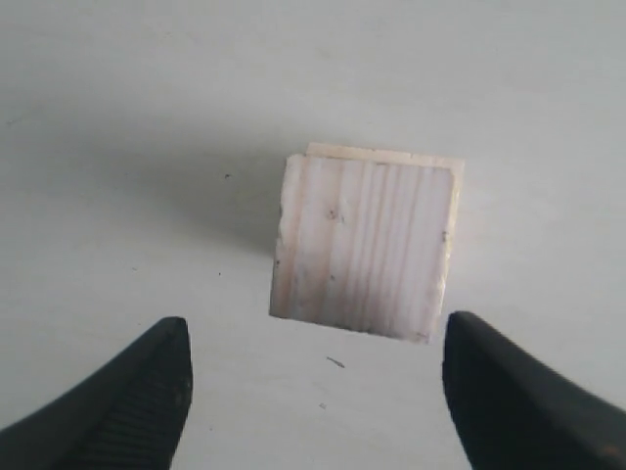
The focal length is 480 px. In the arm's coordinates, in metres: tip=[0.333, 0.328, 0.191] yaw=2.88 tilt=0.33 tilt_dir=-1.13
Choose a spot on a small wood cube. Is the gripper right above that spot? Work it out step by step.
Small wood cube: at (366, 229)
Where the gripper would land: (330, 326)
Offset right in the picture ≈ 0.010 m
Offset up in the picture ≈ 0.030 m
Picture right, in the arm's axes = (cos(yaw), sin(yaw)) = (cos(2.88), sin(2.88)) = (-0.966, 0.259)
Picture up, in the arm's axes = (-sin(yaw), cos(yaw)) = (-0.259, -0.966)
Move = offset right × picture right + offset up × picture up = 0.010 × (-0.966, 0.259) + 0.030 × (-0.259, -0.966) = (-0.017, -0.026) m
Goal = tip + move = (0.333, 0.328) + (-0.017, -0.026) = (0.316, 0.302) m
Distance to move = √((-0.017)² + (-0.026)²) = 0.031 m
Lined up (within 0.02 m)? 0.031 ≥ 0.02, so no
